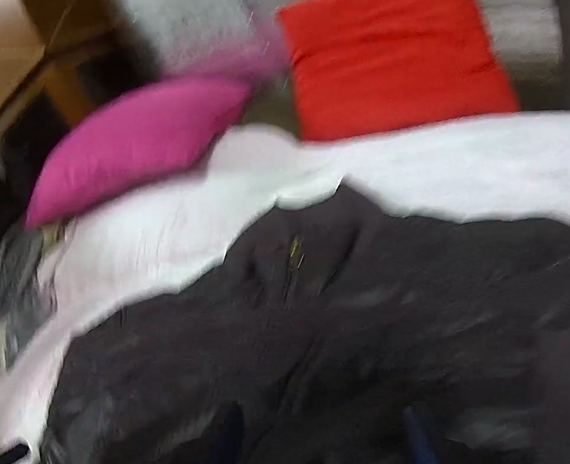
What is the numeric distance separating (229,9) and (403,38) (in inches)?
15.99

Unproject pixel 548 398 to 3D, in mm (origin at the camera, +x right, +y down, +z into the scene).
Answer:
(125, 73, 126)

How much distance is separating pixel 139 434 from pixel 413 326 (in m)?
0.187

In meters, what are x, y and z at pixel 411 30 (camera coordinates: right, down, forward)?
(0.213, -0.380, 0.565)

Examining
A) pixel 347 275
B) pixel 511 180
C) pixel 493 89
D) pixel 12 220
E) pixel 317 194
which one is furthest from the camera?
pixel 12 220

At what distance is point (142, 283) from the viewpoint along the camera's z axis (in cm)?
49.5

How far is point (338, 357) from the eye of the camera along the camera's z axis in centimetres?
20.9

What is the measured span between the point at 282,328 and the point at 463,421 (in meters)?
0.144

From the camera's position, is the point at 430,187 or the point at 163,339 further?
the point at 430,187

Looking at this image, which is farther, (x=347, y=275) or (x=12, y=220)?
(x=12, y=220)

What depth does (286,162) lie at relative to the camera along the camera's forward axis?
1.721ft

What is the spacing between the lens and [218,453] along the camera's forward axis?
0.082 meters

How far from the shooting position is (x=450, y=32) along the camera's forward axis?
0.537 m

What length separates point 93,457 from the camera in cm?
19.5

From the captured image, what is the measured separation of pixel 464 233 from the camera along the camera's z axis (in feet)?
0.856

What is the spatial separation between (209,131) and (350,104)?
0.240 m

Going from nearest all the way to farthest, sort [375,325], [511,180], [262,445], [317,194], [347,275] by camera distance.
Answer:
[262,445] → [375,325] → [347,275] → [511,180] → [317,194]

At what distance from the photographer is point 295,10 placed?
0.684 m

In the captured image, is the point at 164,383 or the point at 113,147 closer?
the point at 164,383

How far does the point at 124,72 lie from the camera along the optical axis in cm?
85.1

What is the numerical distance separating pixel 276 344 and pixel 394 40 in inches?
22.98

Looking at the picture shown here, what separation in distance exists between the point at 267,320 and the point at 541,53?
0.789 meters

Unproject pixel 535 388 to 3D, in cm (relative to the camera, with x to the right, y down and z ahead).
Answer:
(12.2, 7.0, 13.4)
